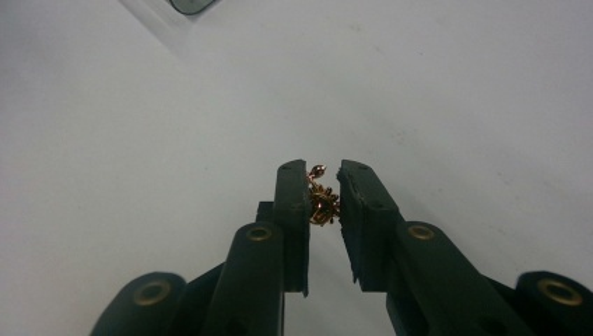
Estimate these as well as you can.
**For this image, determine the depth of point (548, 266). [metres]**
About 0.130 m

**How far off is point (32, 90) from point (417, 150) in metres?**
About 0.250 m

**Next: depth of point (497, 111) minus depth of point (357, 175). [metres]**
About 0.066 m

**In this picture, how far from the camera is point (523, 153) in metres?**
About 0.149 m

